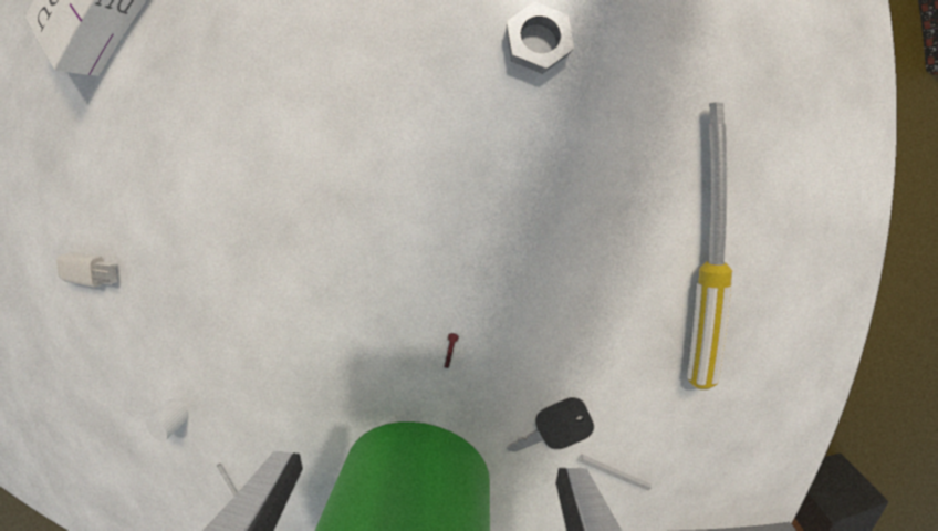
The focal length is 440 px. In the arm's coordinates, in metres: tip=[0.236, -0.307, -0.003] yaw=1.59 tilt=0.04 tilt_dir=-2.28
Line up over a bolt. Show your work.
Bolt: at (451, 340)
Spot straight below the gripper: (448, 351)
Error right in the image ≈ 0.001 m
Error up in the image ≈ 0.006 m
Image right, in the arm's axes = (cos(yaw), sin(yaw)) = (cos(1.59), sin(1.59)) = (-0.019, 1.000)
Image up, in the arm's axes = (-sin(yaw), cos(yaw)) = (-1.000, -0.019)
Move = error right × image right + error up × image up = 0.001 × (-0.019, 1.000) + 0.006 × (-1.000, -0.019) = (-0.006, 0.001) m
New position = tip + move = (0.236, -0.307) + (-0.006, 0.001) = (0.230, -0.306) m
Length of the move = √((-0.006)² + 0.001²) = 0.006 m
Lined up to begin with (within 0.02 m)? 0.006 < 0.02, so yes
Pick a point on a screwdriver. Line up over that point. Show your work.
Screwdriver: at (714, 270)
Spot straight below the gripper: (448, 351)
Error right in the image ≈ 0.120 m
Error up in the image ≈ 0.047 m
Image right, in the arm's axes = (cos(yaw), sin(yaw)) = (cos(1.59), sin(1.59)) = (-0.019, 1.000)
Image up, in the arm's axes = (-sin(yaw), cos(yaw)) = (-1.000, -0.019)
Move = error right × image right + error up × image up = 0.120 × (-0.019, 1.000) + 0.047 × (-1.000, -0.019) = (-0.049, 0.119) m
New position = tip + move = (0.236, -0.307) + (-0.049, 0.119) = (0.187, -0.188) m
Length of the move = √((-0.049)² + 0.119²) = 0.129 m
Lined up to begin with (within 0.02 m)? 0.129 ≥ 0.02, so no
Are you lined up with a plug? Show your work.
Plug: at (85, 270)
Spot straight below the gripper: (448, 351)
Error right in the image ≈ -0.220 m
Error up in the image ≈ 0.032 m
Image right, in the arm's axes = (cos(yaw), sin(yaw)) = (cos(1.59), sin(1.59)) = (-0.019, 1.000)
Image up, in the arm's axes = (-sin(yaw), cos(yaw)) = (-1.000, -0.019)
Move = error right × image right + error up × image up = -0.220 × (-0.019, 1.000) + 0.032 × (-1.000, -0.019) = (-0.028, -0.221) m
New position = tip + move = (0.236, -0.307) + (-0.028, -0.221) = (0.208, -0.528) m
Length of the move = √((-0.028)² + (-0.221)²) = 0.223 m
Lined up (within 0.02 m)? 0.223 ≥ 0.02, so no
